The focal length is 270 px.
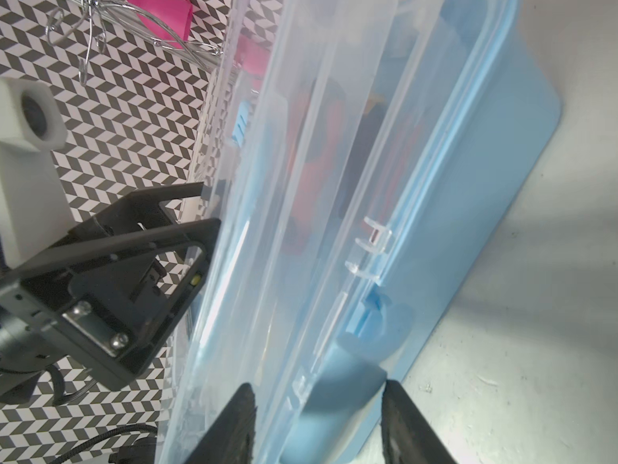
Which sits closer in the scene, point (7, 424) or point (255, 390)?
point (255, 390)

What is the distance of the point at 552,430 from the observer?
11.1 cm

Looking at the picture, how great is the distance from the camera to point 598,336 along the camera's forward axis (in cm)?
10.6

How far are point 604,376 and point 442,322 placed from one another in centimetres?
6.0

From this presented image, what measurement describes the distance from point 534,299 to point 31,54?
33.96 inches

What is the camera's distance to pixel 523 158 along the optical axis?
0.412ft

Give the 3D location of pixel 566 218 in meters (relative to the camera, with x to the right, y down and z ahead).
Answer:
(0.107, -0.005, 0.118)

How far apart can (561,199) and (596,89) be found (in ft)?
0.14

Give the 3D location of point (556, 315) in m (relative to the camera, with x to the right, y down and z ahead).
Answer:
(0.101, 0.032, 0.116)

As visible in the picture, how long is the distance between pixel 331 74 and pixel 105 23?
0.80m

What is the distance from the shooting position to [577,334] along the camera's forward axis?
11.0 cm

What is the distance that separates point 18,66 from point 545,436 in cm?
88.6

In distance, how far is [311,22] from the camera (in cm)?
7.1

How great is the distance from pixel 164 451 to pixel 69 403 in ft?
2.24

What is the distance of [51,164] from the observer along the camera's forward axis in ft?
0.51

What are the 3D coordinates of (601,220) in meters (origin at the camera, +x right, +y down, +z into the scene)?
(0.112, -0.004, 0.110)

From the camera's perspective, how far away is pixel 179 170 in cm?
68.8

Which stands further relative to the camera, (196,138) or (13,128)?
(196,138)

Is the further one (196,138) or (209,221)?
(196,138)

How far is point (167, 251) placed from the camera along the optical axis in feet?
0.43

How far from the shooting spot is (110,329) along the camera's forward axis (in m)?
0.12
